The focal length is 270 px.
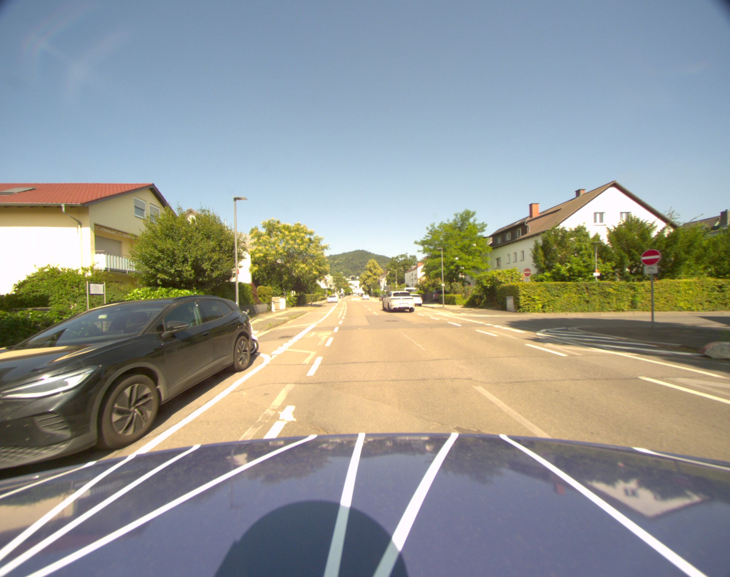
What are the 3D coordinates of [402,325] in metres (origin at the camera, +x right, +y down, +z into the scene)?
(2.00, 1.96, 14.60)

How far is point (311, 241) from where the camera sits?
33.8 metres

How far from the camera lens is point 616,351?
7.52 m

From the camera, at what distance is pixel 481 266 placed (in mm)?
30350

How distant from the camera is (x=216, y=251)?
1334cm

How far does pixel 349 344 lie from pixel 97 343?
6325mm

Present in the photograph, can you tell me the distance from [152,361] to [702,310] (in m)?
28.2

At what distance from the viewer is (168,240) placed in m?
13.2

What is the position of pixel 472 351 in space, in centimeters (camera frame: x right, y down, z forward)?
(301, 177, 771)

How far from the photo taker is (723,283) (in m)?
17.9

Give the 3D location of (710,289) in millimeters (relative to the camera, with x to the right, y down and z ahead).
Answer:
(22140, 57, 17862)

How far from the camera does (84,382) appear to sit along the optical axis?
2.57 m

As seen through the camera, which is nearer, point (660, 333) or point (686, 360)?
point (686, 360)

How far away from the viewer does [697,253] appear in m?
18.1

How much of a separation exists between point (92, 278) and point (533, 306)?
2506 centimetres

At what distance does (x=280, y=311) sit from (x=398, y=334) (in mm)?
17150

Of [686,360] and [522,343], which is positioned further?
[522,343]

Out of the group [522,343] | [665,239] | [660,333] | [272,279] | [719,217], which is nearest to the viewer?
[522,343]

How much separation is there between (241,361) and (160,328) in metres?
2.18

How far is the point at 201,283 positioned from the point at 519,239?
28540 mm

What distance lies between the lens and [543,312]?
17980 millimetres

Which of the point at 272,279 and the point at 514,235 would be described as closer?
the point at 514,235

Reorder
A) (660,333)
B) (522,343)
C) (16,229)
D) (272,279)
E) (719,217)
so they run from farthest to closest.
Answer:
(719,217) > (272,279) > (16,229) > (660,333) > (522,343)
